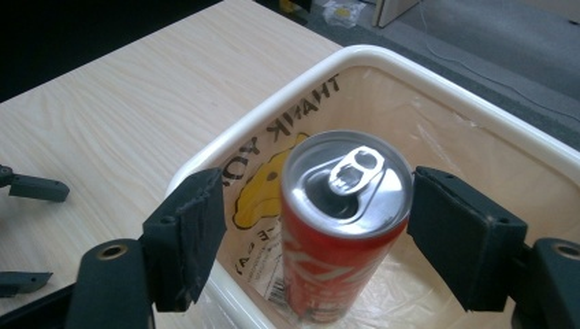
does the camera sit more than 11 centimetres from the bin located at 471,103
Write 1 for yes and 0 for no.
1
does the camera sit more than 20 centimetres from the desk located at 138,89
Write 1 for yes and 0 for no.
1
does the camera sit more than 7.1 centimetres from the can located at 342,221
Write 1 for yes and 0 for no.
1
